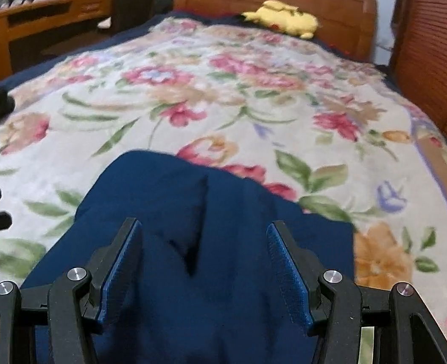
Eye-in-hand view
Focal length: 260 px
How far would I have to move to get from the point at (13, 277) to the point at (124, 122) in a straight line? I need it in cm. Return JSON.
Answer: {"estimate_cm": 37.2}
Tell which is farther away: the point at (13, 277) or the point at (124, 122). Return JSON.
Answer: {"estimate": "point at (124, 122)"}
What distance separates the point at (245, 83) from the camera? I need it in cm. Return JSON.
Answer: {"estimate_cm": 76.5}
